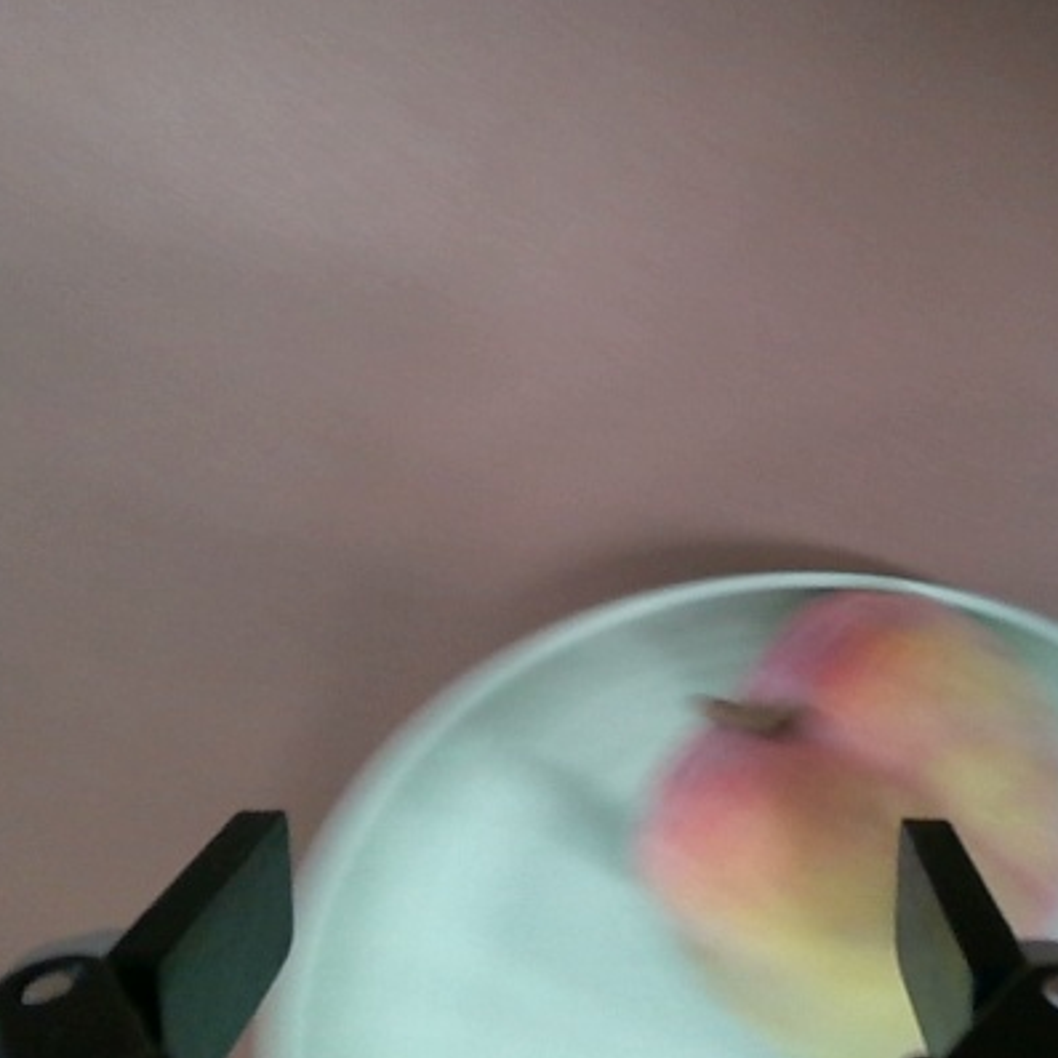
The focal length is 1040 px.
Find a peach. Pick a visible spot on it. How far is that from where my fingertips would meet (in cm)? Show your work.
Where the fingertips would meet: at (602, 840), depth ≈ 16.4 cm
Peach: at (864, 822), depth ≈ 17.8 cm
Ahead = object depth − fingertip depth = 17.8 − 16.4 = 1.4 cm
Right of the fingertips ≈ 4.4 cm
Down from the fingertips ≈ 0.2 cm
Straight-line distance = √(ahead² + right² + down²) = √(1.4² + 4.4² + 0.2²) = 4.6 cm
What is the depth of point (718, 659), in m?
0.215
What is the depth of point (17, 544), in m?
0.240
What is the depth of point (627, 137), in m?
0.224
